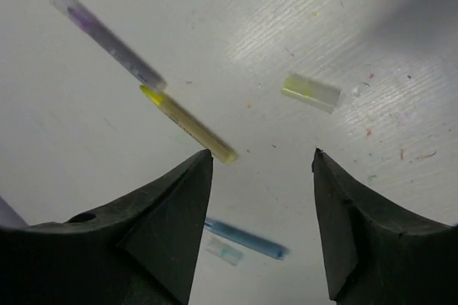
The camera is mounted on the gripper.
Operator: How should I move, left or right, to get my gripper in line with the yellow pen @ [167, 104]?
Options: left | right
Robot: left
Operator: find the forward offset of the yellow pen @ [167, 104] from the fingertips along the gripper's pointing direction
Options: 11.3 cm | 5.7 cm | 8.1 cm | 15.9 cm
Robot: 11.3 cm
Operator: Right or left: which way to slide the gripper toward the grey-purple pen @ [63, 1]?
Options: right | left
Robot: left
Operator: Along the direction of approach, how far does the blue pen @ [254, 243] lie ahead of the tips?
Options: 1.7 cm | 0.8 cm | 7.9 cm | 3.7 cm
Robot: 3.7 cm
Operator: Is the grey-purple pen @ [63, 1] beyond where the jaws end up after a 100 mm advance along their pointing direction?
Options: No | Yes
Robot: Yes
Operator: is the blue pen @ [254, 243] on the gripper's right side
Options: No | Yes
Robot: No
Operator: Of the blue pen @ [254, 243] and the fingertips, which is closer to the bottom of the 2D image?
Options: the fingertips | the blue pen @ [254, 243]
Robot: the blue pen @ [254, 243]
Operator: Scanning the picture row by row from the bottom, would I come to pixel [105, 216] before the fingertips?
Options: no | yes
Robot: yes
